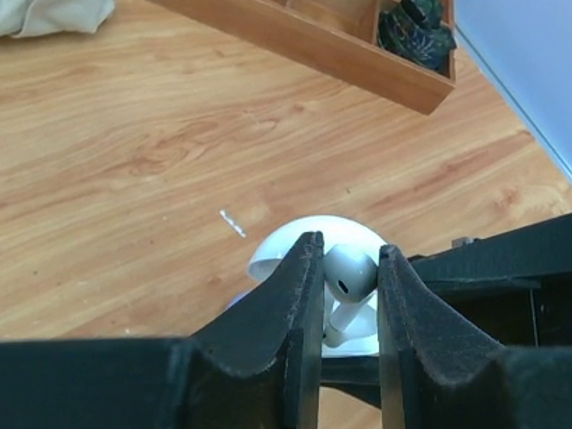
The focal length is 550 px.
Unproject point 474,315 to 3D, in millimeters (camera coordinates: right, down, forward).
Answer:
(74, 40, 209)

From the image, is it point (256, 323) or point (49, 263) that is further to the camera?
point (49, 263)

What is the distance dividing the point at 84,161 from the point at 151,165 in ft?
0.145

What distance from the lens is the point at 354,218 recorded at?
0.450m

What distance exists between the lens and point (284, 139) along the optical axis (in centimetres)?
46.3

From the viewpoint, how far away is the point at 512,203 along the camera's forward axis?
0.527 meters

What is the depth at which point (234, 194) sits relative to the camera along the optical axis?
0.421 metres

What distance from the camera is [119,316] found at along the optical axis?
0.353 m

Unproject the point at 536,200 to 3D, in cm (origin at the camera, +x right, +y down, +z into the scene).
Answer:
(26.0, -1.4, 54.2)

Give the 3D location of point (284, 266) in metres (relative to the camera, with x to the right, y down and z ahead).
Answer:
(0.000, 0.011, 0.123)

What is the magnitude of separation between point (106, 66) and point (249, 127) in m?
0.119

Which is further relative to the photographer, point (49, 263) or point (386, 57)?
point (386, 57)

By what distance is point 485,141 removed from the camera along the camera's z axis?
1.830 ft

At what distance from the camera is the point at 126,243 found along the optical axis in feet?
1.236

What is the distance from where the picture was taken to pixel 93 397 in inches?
1.35

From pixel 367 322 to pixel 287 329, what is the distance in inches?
3.22

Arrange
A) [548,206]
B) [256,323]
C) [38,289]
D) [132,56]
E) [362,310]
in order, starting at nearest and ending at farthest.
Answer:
[256,323]
[362,310]
[38,289]
[132,56]
[548,206]

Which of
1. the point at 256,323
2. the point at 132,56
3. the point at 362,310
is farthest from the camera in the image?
the point at 132,56

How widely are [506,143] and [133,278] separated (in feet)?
1.349

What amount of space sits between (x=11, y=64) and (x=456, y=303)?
1.174 ft

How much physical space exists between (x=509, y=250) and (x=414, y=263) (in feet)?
0.104

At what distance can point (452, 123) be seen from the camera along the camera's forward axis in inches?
21.75

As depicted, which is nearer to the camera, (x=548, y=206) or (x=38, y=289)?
(x=38, y=289)
